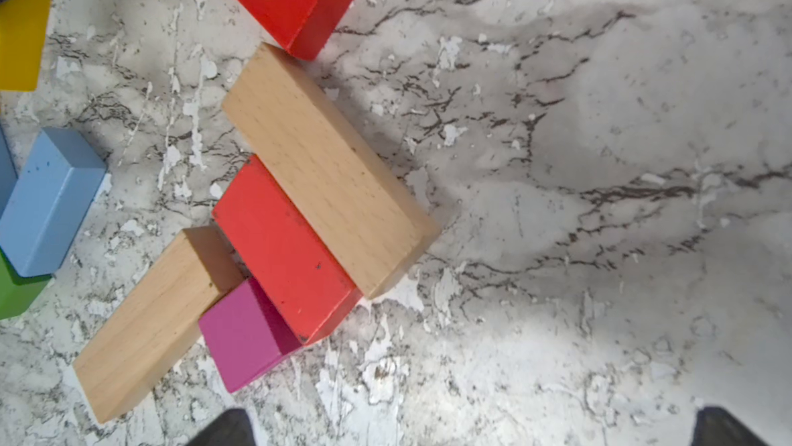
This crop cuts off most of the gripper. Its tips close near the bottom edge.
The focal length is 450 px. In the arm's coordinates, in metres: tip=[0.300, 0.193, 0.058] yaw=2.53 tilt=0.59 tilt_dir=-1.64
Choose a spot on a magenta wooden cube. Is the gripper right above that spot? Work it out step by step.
Magenta wooden cube: pixel (250, 339)
Spot straight below the gripper: (517, 357)
Gap right in the image ≈ -0.096 m
Gap up in the image ≈ -0.001 m
Image right, in the arm's axes = (cos(yaw), sin(yaw)) = (cos(2.53), sin(2.53)) = (-0.819, 0.574)
Image up, in the arm's axes = (-sin(yaw), cos(yaw)) = (-0.574, -0.819)
Move = gap right × image right + gap up × image up = -0.096 × (-0.819, 0.574) + (-0.001) × (-0.574, -0.819) = (0.079, -0.054) m
New position = tip + move = (0.300, 0.193) + (0.079, -0.054) = (0.379, 0.139) m
Distance to move = √(0.079² + (-0.054)²) = 0.096 m
Lined up (within 0.02 m)? 0.096 ≥ 0.02, so no
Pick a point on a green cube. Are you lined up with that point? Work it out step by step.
Green cube: pixel (4, 292)
Spot straight below the gripper: (517, 357)
Gap right in the image ≈ -0.246 m
Gap up in the image ≈ 0.004 m
Image right, in the arm's axes = (cos(yaw), sin(yaw)) = (cos(2.53), sin(2.53)) = (-0.819, 0.574)
Image up, in the arm's axes = (-sin(yaw), cos(yaw)) = (-0.574, -0.819)
Move = gap right × image right + gap up × image up = -0.246 × (-0.819, 0.574) + 0.004 × (-0.574, -0.819) = (0.199, -0.144) m
New position = tip + move = (0.300, 0.193) + (0.199, -0.144) = (0.499, 0.049) m
Distance to move = √(0.199² + (-0.144)²) = 0.246 m
Lined up (within 0.02 m)? 0.246 ≥ 0.02, so no
